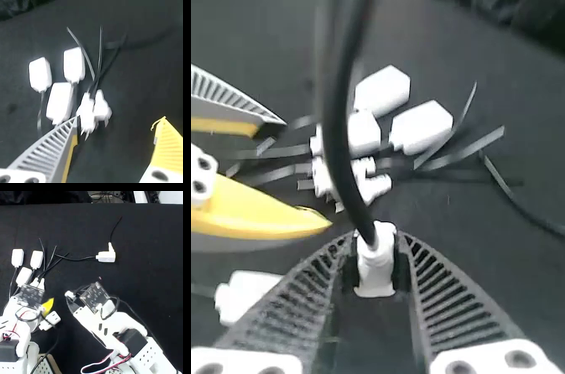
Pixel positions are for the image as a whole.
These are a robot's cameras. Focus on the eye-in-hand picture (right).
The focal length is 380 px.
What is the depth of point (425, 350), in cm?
8.0
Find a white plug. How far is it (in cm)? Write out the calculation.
Position in the image: (374, 269)
Edge pixels: (357, 259), (393, 260)
Apparent size = √((393 - 357)² + (260 - 259)²) = 36 px
Actual size ≈ 1.2 cm
Distance from the camera = focal length × actual size / apparent size = 380 × 1.2 / 36 = 12.7 cm
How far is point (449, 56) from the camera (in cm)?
39.1
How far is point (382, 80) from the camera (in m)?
0.344
